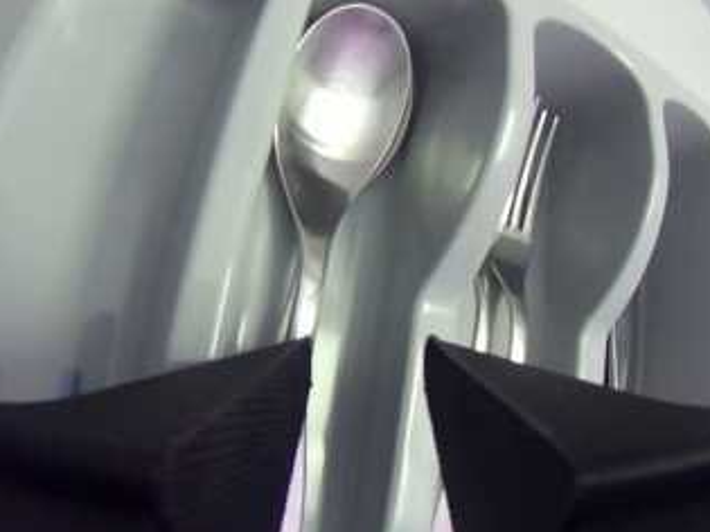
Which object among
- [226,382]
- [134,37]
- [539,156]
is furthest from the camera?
[539,156]

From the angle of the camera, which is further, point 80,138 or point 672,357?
point 672,357

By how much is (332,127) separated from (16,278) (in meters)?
0.099

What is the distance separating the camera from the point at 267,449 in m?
0.078

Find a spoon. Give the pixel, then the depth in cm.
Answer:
[352,86], 14.3 cm

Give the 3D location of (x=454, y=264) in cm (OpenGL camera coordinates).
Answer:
(2.6, 0.0, -13.4)

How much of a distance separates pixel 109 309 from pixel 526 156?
0.147 meters

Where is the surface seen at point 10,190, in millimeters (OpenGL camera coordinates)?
(-96, 18, -118)

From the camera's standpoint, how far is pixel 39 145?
0.403ft

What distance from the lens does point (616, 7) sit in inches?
10.38

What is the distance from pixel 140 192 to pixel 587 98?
0.152 m

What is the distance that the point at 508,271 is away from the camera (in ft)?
0.574

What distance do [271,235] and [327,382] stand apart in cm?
4.5

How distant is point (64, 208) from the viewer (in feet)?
0.407

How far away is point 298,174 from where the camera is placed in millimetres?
143

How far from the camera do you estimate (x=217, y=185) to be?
0.089 m

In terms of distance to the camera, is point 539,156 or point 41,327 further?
point 539,156

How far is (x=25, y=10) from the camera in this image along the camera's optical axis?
115mm
